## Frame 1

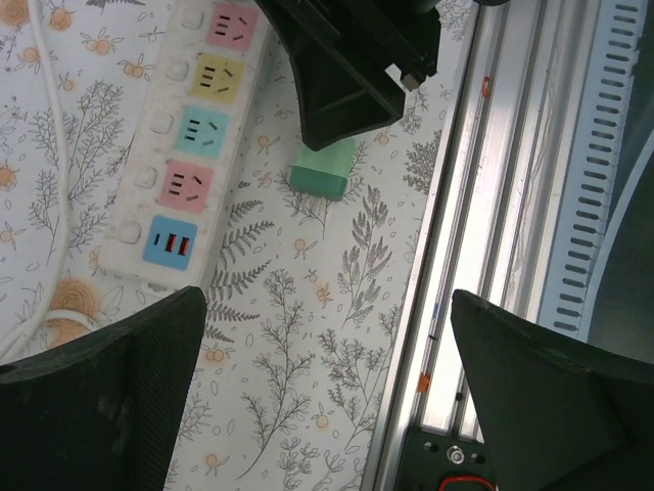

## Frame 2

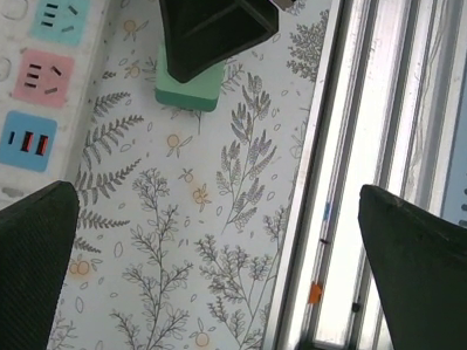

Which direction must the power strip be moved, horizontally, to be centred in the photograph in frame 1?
right
